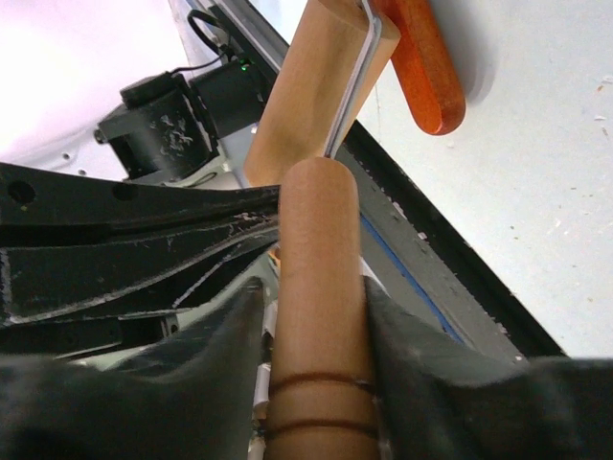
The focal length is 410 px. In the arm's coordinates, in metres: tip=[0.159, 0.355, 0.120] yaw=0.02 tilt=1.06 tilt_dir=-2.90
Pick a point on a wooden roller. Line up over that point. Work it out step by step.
Wooden roller: at (321, 424)
Going straight down, the gripper lands at: (526, 162)
Error right in the image ≈ 0.045 m (measured in the arm's xy plane; from this camera angle, the point appears left of the landing spot)
Error up in the image ≈ 0.039 m (measured in the arm's xy plane; from this camera angle, the point appears below the landing spot)
Image right, in the arm's axes = (cos(yaw), sin(yaw)) = (cos(0.02), sin(0.02)) = (1.000, 0.020)
Image up, in the arm's axes = (-sin(yaw), cos(yaw)) = (-0.020, 1.000)
Move = error right · image right + error up · image up = 0.045 · (1.000, 0.020) + 0.039 · (-0.020, 1.000) = (0.044, 0.040) m
New position = tip + move = (0.159, 0.355) + (0.044, 0.040) = (0.203, 0.395) m
Distance to move = √(0.044² + 0.040²) = 0.059 m
Lined up before moving (within 0.02 m)? 0.059 ≥ 0.02, so no
